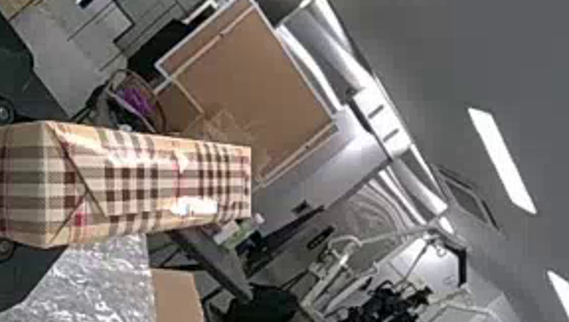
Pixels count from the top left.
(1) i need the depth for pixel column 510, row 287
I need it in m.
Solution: 6.51
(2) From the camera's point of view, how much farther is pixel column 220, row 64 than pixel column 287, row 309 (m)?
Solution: 1.48
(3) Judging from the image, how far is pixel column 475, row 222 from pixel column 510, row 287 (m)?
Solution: 1.42
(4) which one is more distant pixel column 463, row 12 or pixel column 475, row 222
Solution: pixel column 475, row 222
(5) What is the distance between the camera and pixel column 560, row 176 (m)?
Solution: 3.52
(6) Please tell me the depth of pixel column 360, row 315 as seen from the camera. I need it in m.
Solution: 2.91
